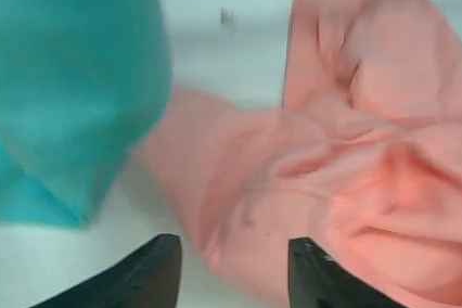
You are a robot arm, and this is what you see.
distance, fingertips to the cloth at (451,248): 0.242 m
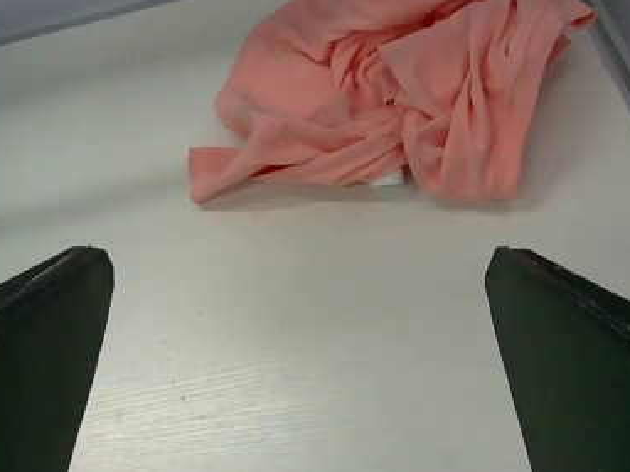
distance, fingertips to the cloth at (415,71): 0.418 m
